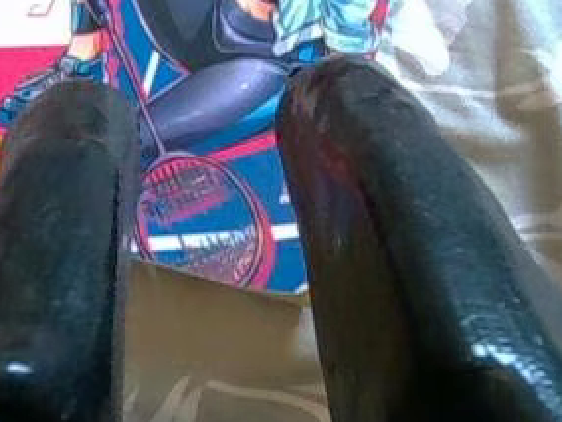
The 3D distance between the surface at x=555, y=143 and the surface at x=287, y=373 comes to 124 millimeters.
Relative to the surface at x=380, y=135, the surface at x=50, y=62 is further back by 189 millimeters.
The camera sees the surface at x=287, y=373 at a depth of 280 millimeters.
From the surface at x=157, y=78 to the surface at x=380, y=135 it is 204 millimeters.
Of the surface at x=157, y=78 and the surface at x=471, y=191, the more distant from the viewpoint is the surface at x=157, y=78.
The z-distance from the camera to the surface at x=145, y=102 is 267 millimeters.
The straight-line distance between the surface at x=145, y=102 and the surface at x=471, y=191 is 208 millimeters.
